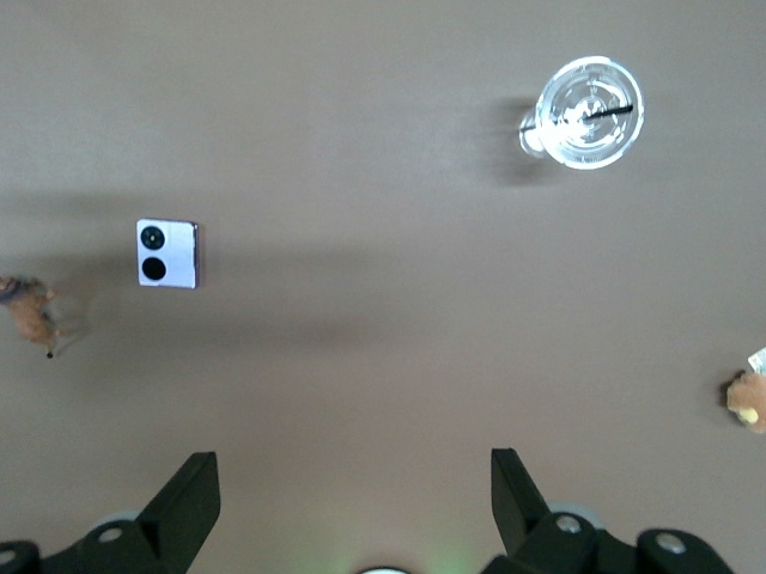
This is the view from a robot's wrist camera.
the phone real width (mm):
81
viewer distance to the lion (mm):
594
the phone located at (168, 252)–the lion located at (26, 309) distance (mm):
198
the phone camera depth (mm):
595
